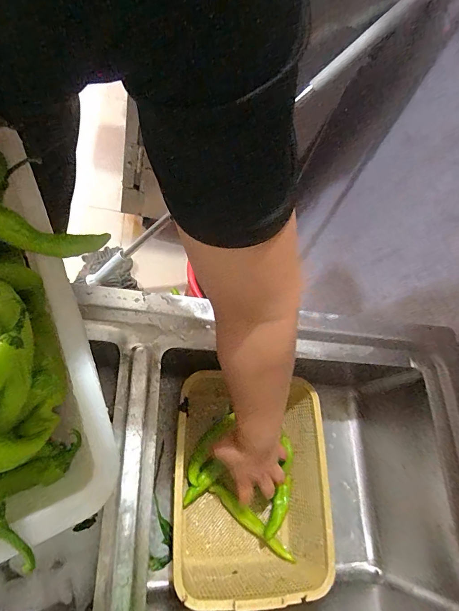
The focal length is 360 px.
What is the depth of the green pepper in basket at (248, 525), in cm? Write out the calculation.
Opposite edges: (211, 486), (295, 562)
Actual span ~ 17.2 cm
Apparent span = sqrt((295 - 211)**2 + (562 - 486)**2) = 113 px
Distance from the camera = focal length * actual span / apparent span = 360 * 17.2 / 113 = 54.8 cm
